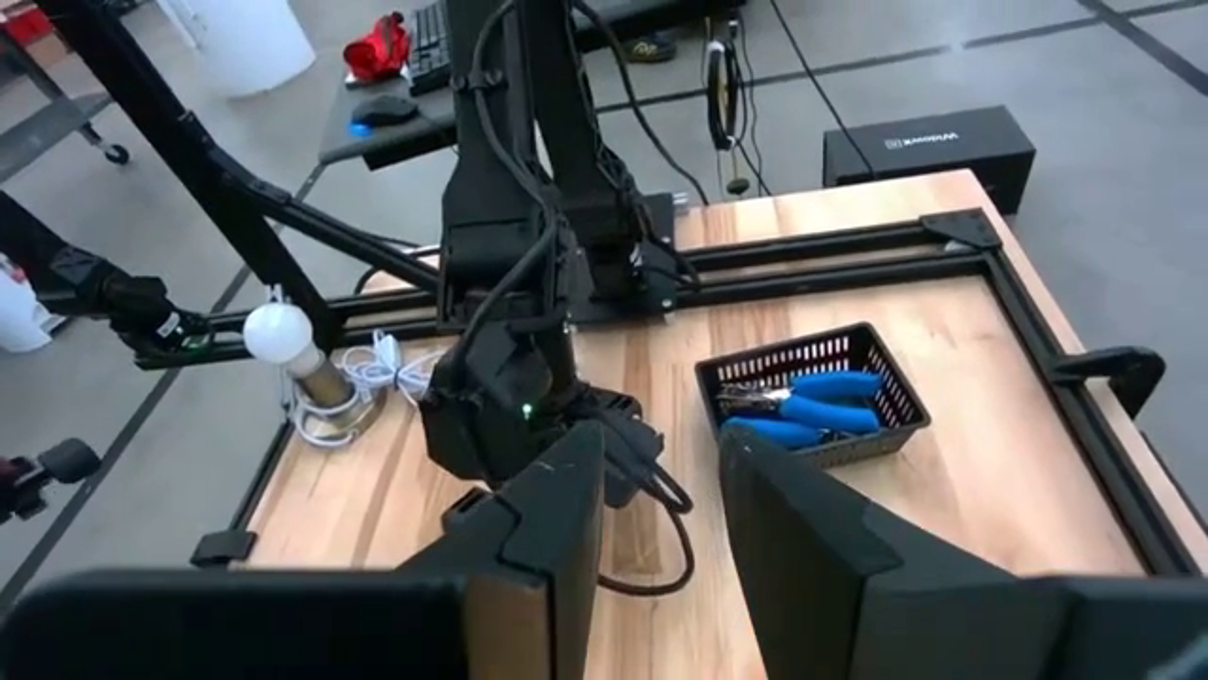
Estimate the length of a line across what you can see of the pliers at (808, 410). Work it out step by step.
True span ≈ 11.7 cm
Edge pixels: (726, 422), (866, 402)
Span in the image = √((866 - 726)² + (422 - 402)²) = 141 px
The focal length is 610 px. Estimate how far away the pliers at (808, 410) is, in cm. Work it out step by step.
Distance from the camera = focal length × true span / span in the image = 610 × 11.7 / 141 = 50.6 cm
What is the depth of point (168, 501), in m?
1.753
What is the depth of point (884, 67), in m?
2.696
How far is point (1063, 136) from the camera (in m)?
2.117
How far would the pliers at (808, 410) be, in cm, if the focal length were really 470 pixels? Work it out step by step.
Distance from the camera = focal length × true span / span in the image = 470 × 11.7 / 141 = 39.0 cm
